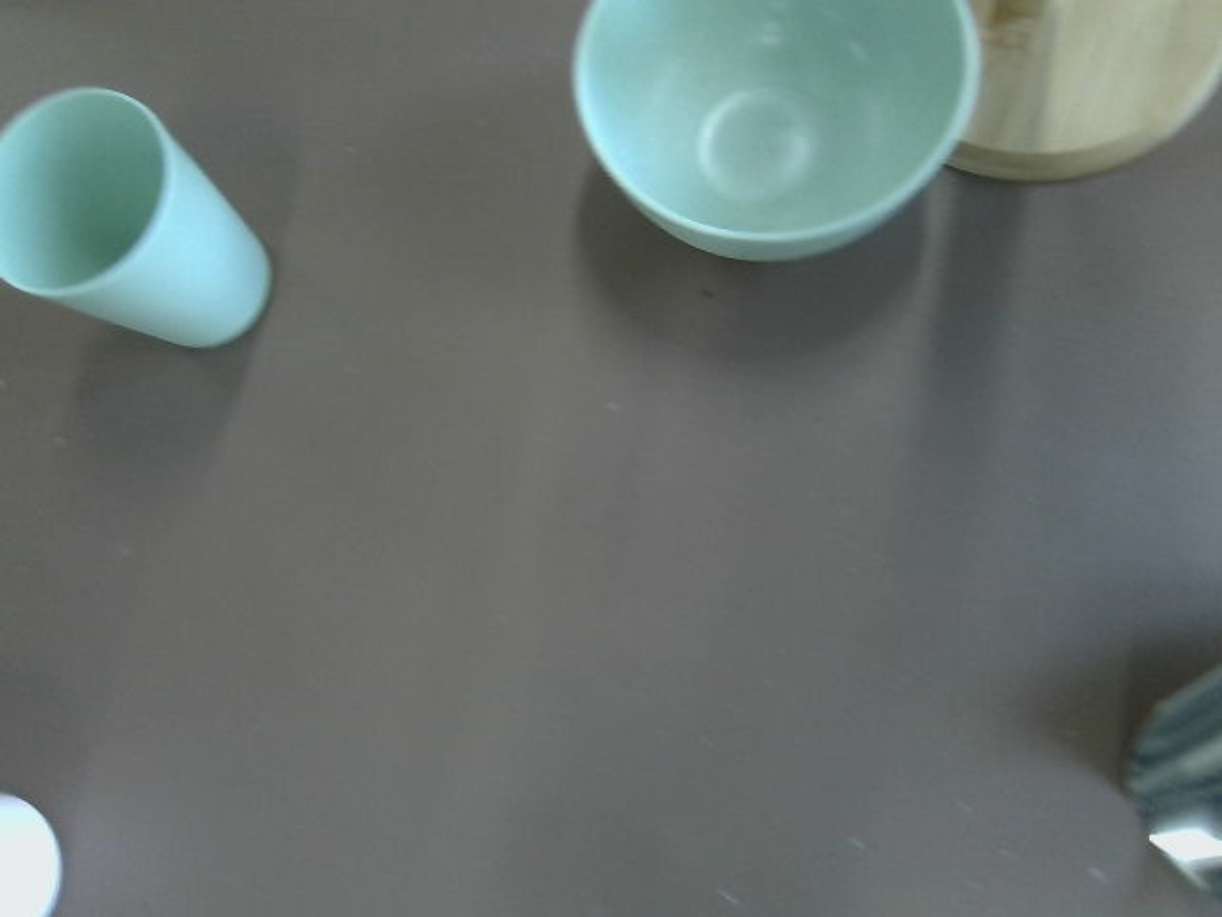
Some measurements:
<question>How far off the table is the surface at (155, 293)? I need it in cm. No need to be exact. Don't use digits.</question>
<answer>Six centimetres</answer>
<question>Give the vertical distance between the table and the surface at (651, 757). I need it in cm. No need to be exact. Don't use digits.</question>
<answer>Zero centimetres</answer>
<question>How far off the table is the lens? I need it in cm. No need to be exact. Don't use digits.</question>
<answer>Thirty-three centimetres</answer>
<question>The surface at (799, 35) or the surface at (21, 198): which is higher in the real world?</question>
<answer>The surface at (21, 198)</answer>
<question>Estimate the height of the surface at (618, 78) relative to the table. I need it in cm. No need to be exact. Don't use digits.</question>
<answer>Four centimetres</answer>
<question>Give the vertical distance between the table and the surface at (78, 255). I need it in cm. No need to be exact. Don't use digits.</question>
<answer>Four centimetres</answer>
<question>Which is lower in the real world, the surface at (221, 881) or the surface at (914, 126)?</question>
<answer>The surface at (221, 881)</answer>
